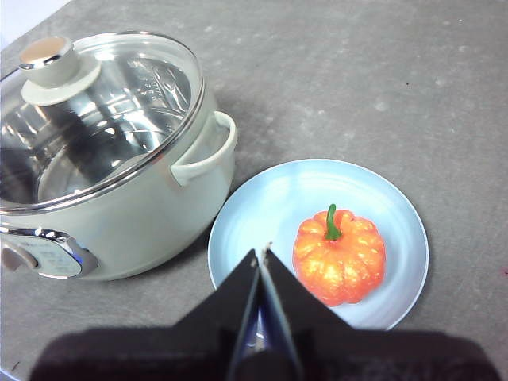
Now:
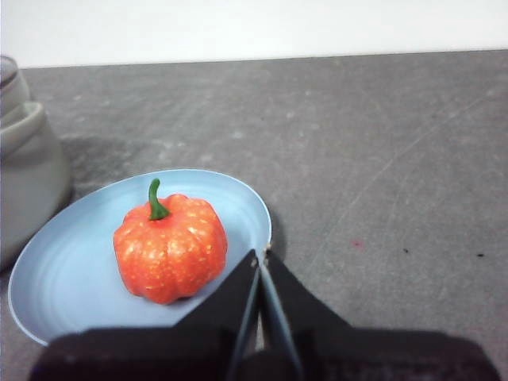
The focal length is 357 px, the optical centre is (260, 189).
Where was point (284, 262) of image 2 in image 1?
[432, 279]
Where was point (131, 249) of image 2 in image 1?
[313, 269]
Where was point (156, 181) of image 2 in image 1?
[333, 206]
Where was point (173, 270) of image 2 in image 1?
[347, 291]
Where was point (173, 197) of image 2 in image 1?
[342, 215]
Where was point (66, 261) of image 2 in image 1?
[240, 239]
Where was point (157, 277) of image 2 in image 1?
[334, 294]
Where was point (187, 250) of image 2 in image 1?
[361, 278]
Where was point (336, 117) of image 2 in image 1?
[496, 94]
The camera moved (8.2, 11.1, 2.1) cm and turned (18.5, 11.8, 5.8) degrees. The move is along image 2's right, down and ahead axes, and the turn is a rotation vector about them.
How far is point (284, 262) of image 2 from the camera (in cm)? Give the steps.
Same point in image 1: (432, 279)
Lens distortion: small
With the camera's turn undone = (432, 279) rotated by (-18.5, -11.8, -5.8) degrees = (379, 387)
Shift in y = 387 - 262 = 125 px
Pixels from centre = 387 - 189 = 198 px
Depth = (focal length * move down - pixels from centre * move ahead) / shift = (357 * 11.1 - 198 * 2.1) / 125 = (3962.7 - 415.8) / 125 = 3546.9 / 125 = 28.4 cm
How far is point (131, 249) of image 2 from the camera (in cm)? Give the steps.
Same point in image 1: (313, 269)
Lens distortion: small
With the camera's turn undone = (313, 269) rotated by (-18.5, -11.8, -5.8) degrees = (256, 400)
Shift in y = 400 - 249 = 151 px
Pixels from centre = 400 - 189 = 211 px
Depth = (focal length * move down - pixels from centre * move ahead) / shift = (357 * 11.1 - 211 * 2.1) / 151 = (3962.7 - 443.1) / 151 = 3519.6 / 151 = 23.3 cm
